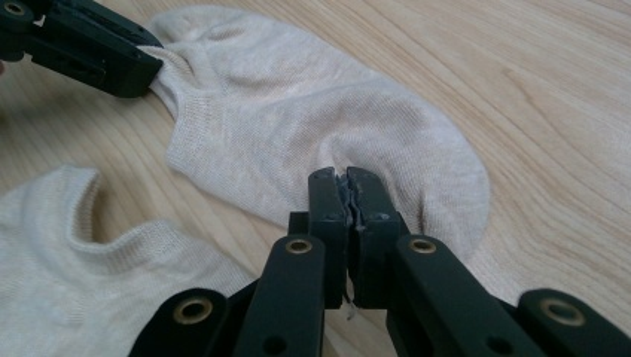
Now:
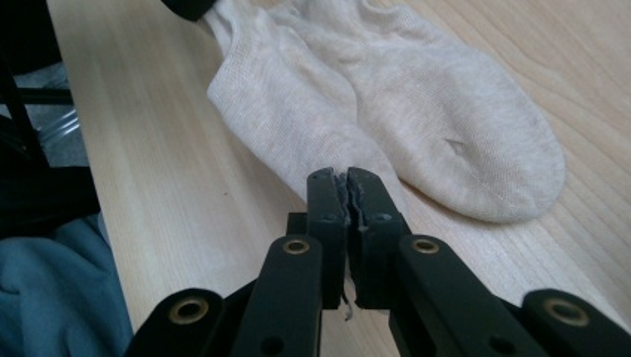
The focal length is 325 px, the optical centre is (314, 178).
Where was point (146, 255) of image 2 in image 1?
out of view
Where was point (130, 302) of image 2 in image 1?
out of view
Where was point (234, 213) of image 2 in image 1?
out of view
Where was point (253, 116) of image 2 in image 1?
moved
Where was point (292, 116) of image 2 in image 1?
moved
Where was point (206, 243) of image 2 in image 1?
out of view
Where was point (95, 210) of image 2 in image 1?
out of view
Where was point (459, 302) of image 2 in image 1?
on the gripper
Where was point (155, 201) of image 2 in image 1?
out of view
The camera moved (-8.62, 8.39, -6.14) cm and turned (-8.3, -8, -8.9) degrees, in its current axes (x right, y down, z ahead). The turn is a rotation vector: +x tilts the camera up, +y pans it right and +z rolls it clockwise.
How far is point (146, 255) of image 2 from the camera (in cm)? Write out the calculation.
In image 1: out of view, so can't triangulate
Depth by eye ~ 18.5 cm
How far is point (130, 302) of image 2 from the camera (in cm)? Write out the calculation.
In image 1: out of view, so can't triangulate
Depth by eye ~ 17.8 cm
